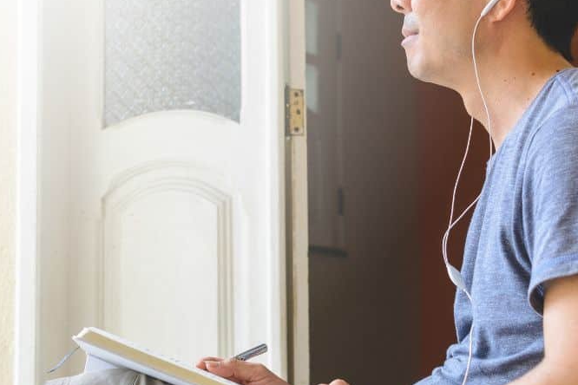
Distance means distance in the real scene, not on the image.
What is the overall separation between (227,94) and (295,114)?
0.59 feet

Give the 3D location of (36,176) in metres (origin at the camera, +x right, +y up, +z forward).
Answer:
(-0.58, 0.04, 2.52)

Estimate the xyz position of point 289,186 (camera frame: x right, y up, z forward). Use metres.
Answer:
(0.00, 0.01, 2.47)

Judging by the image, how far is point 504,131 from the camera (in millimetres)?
1416

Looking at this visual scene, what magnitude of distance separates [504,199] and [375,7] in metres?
3.44

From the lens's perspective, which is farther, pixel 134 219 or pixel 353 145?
pixel 353 145

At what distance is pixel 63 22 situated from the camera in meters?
2.62

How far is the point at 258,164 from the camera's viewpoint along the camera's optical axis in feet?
8.14

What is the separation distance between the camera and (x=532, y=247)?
117 cm

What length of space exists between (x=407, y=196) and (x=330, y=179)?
2.67 ft

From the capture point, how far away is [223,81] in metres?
2.54

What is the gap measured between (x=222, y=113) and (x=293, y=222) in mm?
314

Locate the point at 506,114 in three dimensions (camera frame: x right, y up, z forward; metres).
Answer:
(0.29, 0.10, 1.41)

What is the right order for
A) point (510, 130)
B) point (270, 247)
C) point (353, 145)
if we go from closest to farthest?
point (510, 130) < point (270, 247) < point (353, 145)

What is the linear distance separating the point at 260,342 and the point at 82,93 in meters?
0.75

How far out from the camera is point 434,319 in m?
4.89

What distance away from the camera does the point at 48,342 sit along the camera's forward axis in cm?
254

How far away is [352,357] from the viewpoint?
164 inches

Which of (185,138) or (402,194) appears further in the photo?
(402,194)

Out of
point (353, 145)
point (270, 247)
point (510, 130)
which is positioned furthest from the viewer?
point (353, 145)

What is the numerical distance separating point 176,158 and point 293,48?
38cm

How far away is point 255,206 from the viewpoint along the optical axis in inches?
97.6

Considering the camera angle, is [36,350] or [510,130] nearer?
[510,130]
